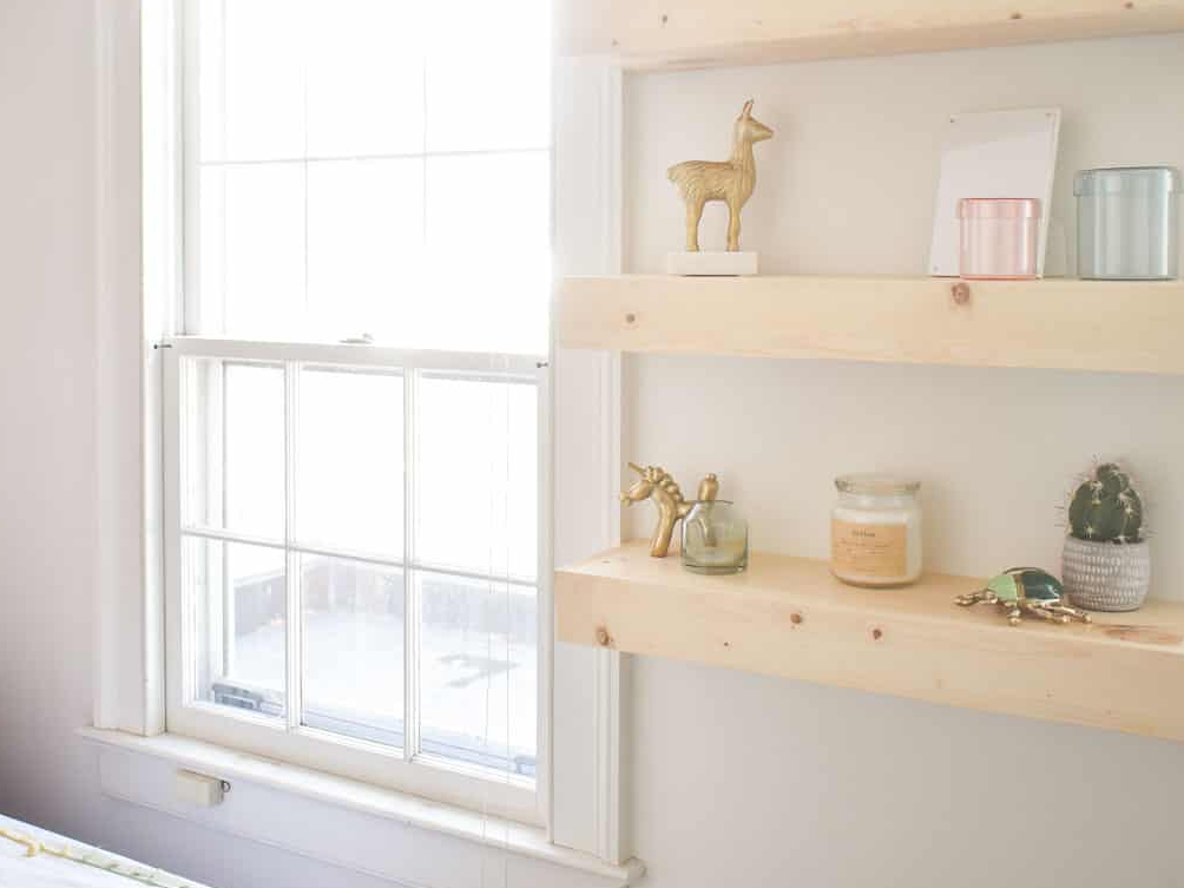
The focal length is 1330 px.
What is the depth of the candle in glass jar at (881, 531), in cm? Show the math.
Edge pixels: (876, 474), (876, 588)
Actual size ≈ 16.8 cm
Size in the image = 588 - 474 = 114 px
Depth = focal length × actual size / size in the image = 1330 × 16.8 / 114 = 196.0 cm
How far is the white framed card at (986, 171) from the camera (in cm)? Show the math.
Edge pixels: (975, 112), (956, 276)
Actual size ≈ 24.5 cm
Size in the image = √((975 - 956)² + (276 - 112)²) = 165 px
Depth = focal length × actual size / size in the image = 1330 × 24.5 / 165 = 197.5 cm
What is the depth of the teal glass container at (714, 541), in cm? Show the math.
Edge pixels: (714, 499), (714, 574)
Actual size ≈ 11.8 cm
Size in the image = 574 - 499 = 75 px
Depth = focal length × actual size / size in the image = 1330 × 11.8 / 75 = 209.3 cm
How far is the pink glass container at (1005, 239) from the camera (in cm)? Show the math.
Edge pixels: (958, 239), (1041, 239)
Actual size ≈ 11.3 cm
Size in the image = 1041 - 958 = 83 px
Depth = focal length × actual size / size in the image = 1330 × 11.3 / 83 = 181.1 cm
